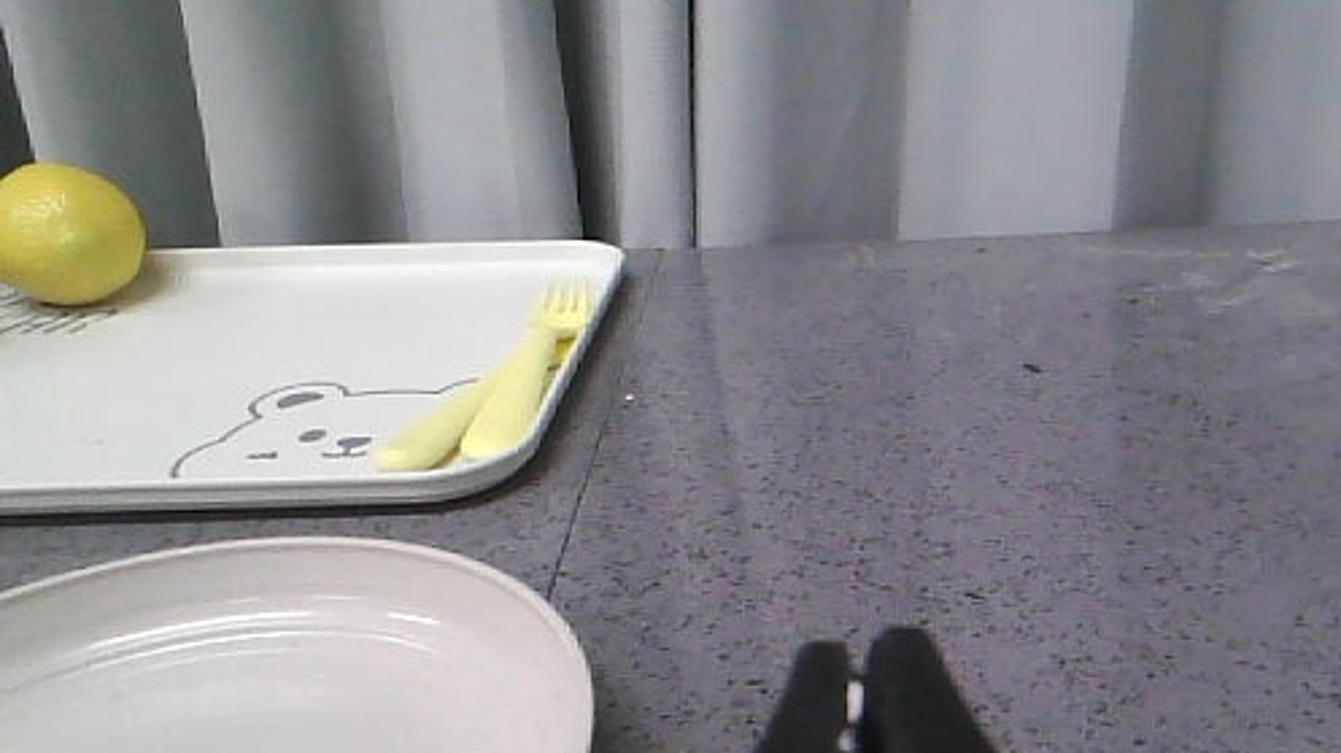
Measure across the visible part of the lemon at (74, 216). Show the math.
Real span ≈ 6.5 cm
Endpoints: (74, 165), (74, 306)
Apparent span = 306 - 165 = 141 px
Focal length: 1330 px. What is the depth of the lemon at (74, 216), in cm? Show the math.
Distance = focal length * real span / apparent span = 1330 * 6.5 / 141 = 61.3 cm
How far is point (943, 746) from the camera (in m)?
0.092
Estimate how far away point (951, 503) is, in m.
0.439
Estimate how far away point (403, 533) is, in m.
0.431
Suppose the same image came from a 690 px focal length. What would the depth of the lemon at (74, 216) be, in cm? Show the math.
Distance = focal length * real span / apparent span = 690 * 6.5 / 141 = 31.8 cm
